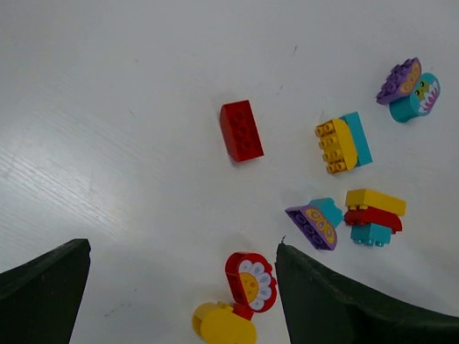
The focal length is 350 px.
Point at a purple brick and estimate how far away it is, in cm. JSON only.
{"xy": [399, 83], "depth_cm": 43.0}
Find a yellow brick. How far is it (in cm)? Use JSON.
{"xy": [358, 199], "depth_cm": 40.9}
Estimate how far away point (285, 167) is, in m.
0.407
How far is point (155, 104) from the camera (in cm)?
36.5
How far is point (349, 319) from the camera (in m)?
0.078
